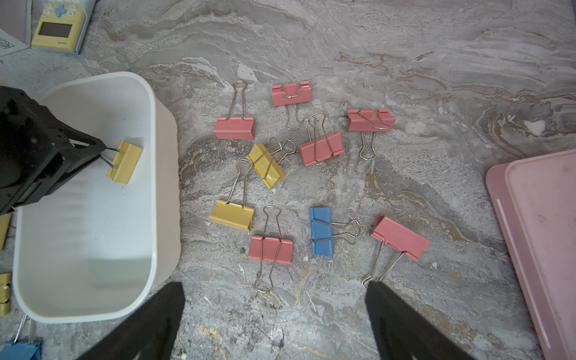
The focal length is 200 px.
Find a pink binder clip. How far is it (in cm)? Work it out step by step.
Position in the image: (232, 128)
Endpoints: (233, 83), (233, 139)
Size in the image = 139 - 83 = 56 px
Real size ≈ 7.9 cm
Depth = focal length × real size / size in the image = 200 × 7.9 / 56 = 28.2 cm
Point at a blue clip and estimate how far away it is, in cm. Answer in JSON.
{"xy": [322, 248], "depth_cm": 23.0}
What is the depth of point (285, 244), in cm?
24.0
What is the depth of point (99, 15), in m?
0.33
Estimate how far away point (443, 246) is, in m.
0.23
